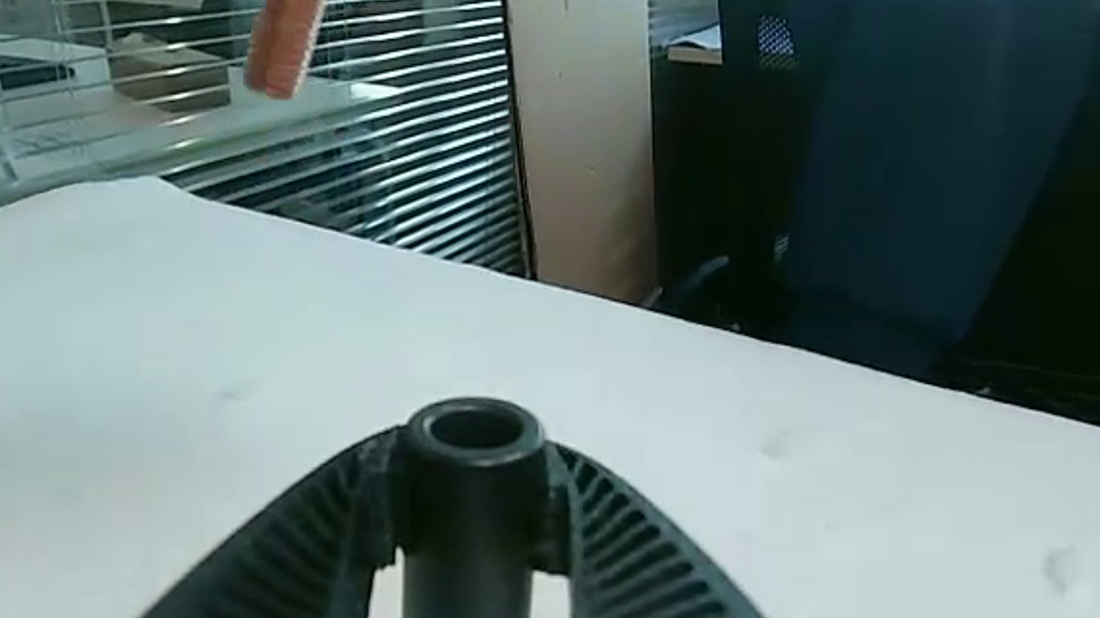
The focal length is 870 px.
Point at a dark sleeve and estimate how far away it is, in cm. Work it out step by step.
Position in the image: (473, 530)
Edges: (395, 532), (543, 547)
Apparent span = sqrt((543 - 395)^2 + (547 - 532)^2) = 149 px
True span: about 2.1 cm
Distance from the camera = focal length * true span / apparent span = 870 * 2.1 / 149 = 12.3 cm
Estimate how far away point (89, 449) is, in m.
0.381
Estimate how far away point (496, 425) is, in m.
0.129
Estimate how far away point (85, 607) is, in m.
0.296
